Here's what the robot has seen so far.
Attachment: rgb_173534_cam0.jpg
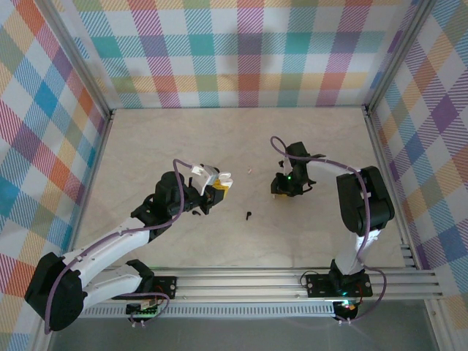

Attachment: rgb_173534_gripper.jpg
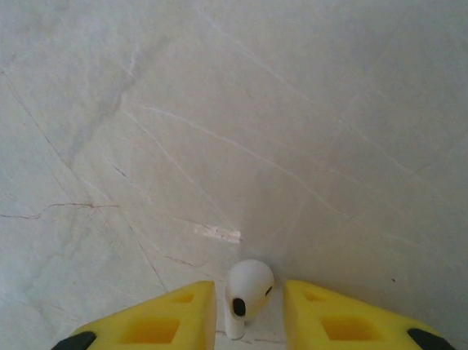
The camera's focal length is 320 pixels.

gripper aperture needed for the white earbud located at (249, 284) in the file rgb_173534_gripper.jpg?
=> 1.2 cm
